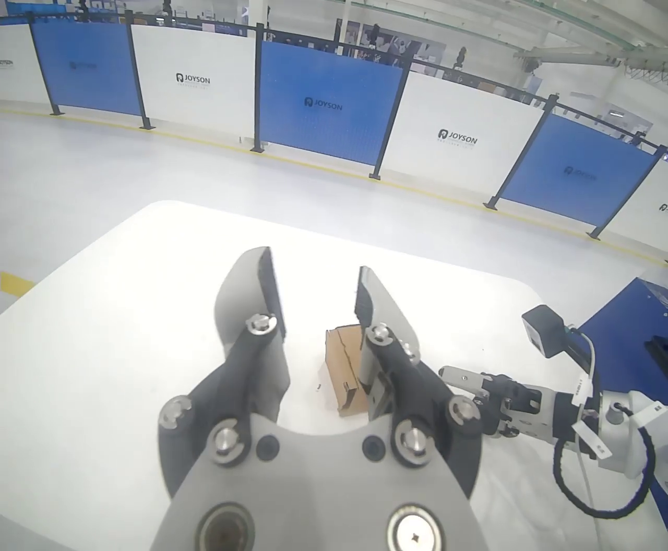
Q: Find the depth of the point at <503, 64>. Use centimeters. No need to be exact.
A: roughly 353 cm
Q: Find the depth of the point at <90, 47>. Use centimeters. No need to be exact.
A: roughly 253 cm
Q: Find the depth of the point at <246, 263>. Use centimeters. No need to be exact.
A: roughly 11 cm
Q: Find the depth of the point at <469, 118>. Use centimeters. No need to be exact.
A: roughly 251 cm
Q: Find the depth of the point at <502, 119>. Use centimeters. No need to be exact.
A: roughly 245 cm
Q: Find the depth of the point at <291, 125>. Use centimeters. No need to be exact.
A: roughly 291 cm
